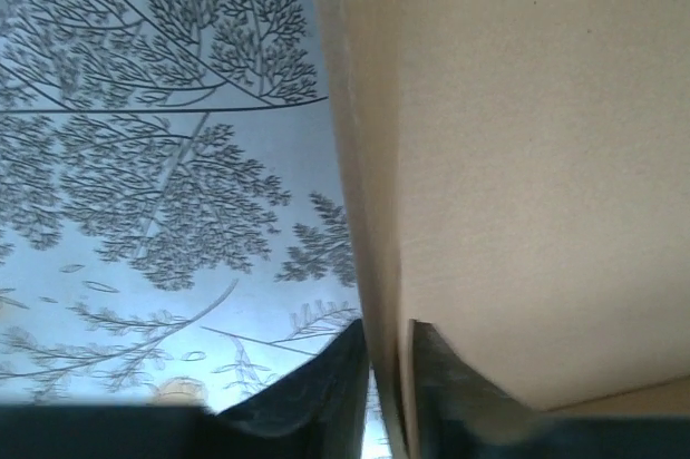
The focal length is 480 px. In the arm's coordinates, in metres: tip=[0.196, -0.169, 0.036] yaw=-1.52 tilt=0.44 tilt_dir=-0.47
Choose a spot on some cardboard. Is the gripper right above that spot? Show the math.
Cardboard: pixel (602, 147)
Where the gripper would land: (375, 304)
Offset right in the image ≈ 0.080 m
Offset up in the image ≈ 0.048 m
Image right, in the arm's axes = (cos(yaw), sin(yaw)) = (cos(-1.52), sin(-1.52)) = (0.051, -0.999)
Image up, in the arm's axes = (-sin(yaw), cos(yaw)) = (0.999, 0.051)
Move = offset right * image right + offset up * image up = 0.080 * (0.051, -0.999) + 0.048 * (0.999, 0.051) = (0.052, -0.077) m
New position = tip + move = (0.196, -0.169) + (0.052, -0.077) = (0.248, -0.246) m
Length of the move = sqrt(0.052^2 + (-0.077)^2) = 0.093 m
Lined up (within 0.02 m)? 0.093 >= 0.02, so no
